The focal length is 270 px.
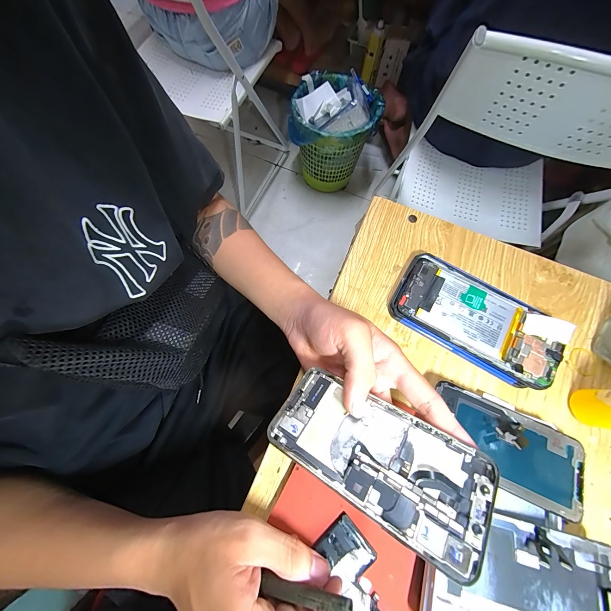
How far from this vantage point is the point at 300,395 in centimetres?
21.7

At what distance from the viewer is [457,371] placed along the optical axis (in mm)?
283

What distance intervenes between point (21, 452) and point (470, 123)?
27.67 inches

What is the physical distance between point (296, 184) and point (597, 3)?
3.164 feet

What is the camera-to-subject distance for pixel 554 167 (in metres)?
0.923

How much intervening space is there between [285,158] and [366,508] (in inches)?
56.09

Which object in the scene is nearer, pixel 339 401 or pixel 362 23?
pixel 339 401

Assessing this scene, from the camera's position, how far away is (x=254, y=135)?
132.5 cm

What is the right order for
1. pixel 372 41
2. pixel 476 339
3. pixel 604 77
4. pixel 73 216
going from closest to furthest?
pixel 73 216, pixel 476 339, pixel 604 77, pixel 372 41

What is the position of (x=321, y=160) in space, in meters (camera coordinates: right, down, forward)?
(0.064, -0.569, 1.058)

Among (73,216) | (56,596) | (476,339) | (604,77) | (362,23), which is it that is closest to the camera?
(73,216)

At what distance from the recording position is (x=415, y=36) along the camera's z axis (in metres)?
1.086

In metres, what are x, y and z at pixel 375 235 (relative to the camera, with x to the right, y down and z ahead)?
(0.085, -0.085, 0.329)

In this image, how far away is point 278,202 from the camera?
1.226m

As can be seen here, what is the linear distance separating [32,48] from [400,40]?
140.4 centimetres

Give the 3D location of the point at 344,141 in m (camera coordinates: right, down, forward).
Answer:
(0.136, -0.571, 0.941)

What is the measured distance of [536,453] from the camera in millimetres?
243

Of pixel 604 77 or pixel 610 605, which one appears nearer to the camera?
pixel 610 605

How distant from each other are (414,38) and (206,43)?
856 millimetres

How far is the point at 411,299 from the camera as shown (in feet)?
0.947

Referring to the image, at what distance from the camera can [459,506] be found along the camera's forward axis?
159mm

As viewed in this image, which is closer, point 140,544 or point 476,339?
point 140,544

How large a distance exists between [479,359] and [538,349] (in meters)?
0.055
